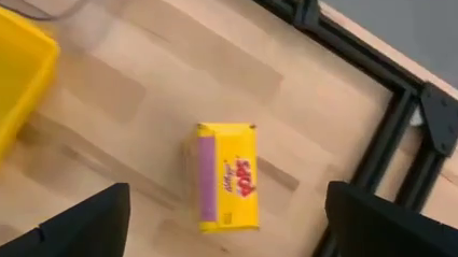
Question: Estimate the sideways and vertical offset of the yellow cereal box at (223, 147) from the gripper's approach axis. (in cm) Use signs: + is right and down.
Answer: 0.2, 2.7

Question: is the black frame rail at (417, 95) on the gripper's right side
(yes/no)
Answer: yes

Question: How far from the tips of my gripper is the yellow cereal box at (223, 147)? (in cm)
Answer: 11.8

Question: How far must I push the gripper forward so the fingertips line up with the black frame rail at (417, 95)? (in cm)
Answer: 26.5

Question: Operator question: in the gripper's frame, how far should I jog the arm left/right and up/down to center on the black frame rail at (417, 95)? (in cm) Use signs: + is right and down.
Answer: 21.5, 2.6

